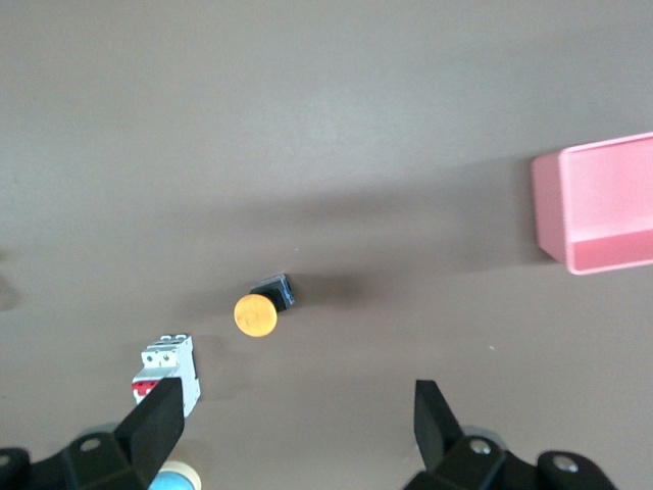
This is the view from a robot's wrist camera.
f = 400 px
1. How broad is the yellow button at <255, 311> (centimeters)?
I'd say 3.8 centimeters.
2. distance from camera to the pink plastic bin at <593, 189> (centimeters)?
I'd say 39.3 centimeters.
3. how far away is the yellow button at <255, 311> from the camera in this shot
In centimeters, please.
Looks like 35.1 centimeters.
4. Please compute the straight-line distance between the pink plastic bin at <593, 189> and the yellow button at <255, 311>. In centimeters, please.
Approximately 35.3 centimeters.
